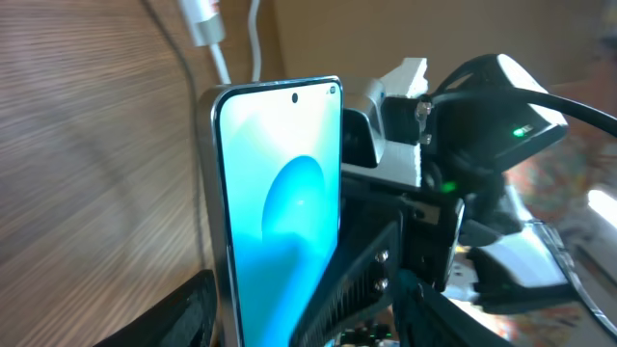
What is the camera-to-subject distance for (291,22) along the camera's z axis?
80.0 cm

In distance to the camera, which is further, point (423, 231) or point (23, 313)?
point (23, 313)

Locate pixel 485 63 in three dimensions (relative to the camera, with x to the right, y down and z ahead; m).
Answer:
(0.109, -0.069, 0.191)

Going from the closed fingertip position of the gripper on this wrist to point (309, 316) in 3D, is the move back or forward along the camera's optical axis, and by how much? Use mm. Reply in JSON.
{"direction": "forward", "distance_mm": 36}

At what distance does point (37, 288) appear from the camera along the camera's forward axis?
0.664 ft

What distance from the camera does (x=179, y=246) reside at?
1.162 feet

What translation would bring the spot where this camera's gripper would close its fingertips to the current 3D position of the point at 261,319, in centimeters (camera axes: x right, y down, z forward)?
(-1.5, 1.6, 1.1)

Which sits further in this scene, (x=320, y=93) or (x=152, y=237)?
(x=152, y=237)

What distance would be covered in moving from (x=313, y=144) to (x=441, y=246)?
10.4 centimetres

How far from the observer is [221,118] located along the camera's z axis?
7.6 centimetres

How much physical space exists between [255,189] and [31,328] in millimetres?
215

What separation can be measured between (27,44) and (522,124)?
0.315 metres

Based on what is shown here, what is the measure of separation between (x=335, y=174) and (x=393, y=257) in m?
0.061

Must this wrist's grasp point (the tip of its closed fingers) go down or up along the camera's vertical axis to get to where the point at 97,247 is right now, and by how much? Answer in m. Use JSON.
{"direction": "down", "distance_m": 0.025}

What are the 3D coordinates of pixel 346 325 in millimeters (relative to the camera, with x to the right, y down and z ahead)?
(18, 71, 148)

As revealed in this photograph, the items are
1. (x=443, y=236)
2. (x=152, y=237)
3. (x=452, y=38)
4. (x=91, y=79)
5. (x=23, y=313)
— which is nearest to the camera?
(x=443, y=236)

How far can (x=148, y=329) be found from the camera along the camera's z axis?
2.34 inches

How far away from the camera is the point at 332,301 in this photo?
5.35 inches

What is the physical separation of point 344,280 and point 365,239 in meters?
0.022

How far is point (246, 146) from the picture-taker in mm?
84

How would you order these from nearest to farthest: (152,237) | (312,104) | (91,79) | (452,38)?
(312,104) < (91,79) < (152,237) < (452,38)

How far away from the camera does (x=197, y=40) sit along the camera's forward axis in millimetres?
413

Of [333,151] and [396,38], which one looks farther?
[396,38]

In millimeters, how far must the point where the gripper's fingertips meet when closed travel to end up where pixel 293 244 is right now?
22

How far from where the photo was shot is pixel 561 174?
8.097ft

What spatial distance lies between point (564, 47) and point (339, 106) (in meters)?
0.951

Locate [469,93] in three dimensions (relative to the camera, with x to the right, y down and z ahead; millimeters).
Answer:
(96, -49, 187)
